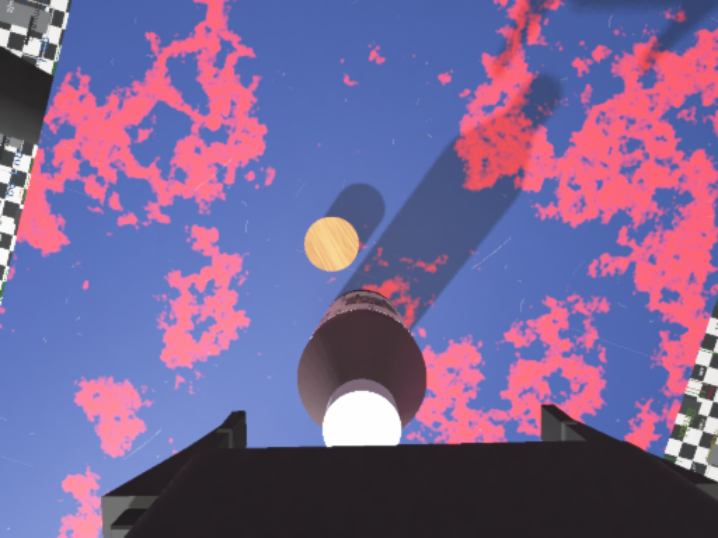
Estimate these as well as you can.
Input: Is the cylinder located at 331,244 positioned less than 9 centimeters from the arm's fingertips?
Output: no
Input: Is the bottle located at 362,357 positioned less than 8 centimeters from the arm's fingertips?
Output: yes
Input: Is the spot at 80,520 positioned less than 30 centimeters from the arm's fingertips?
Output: no
